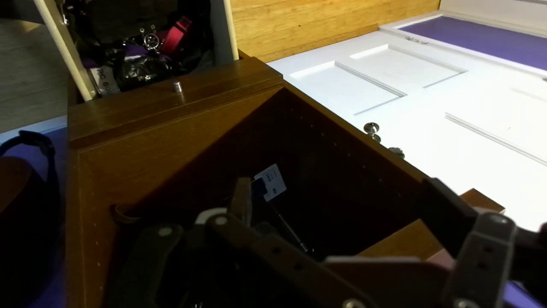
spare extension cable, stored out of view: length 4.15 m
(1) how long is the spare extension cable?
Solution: 4.15 m
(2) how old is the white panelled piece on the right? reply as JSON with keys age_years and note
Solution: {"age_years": null, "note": "can't tell age from a photo"}
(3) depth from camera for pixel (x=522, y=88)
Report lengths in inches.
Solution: about 51.4 in
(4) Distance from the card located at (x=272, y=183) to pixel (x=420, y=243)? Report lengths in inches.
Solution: about 16.7 in
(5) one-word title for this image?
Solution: Drawer
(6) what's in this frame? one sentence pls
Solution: A wrist or gripper camera view into a dark, open wooden drawer or box with a small white card or label inside, next to a white panelled door or cabinet front with metal knobs.
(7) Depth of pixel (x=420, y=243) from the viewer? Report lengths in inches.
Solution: about 10.2 in
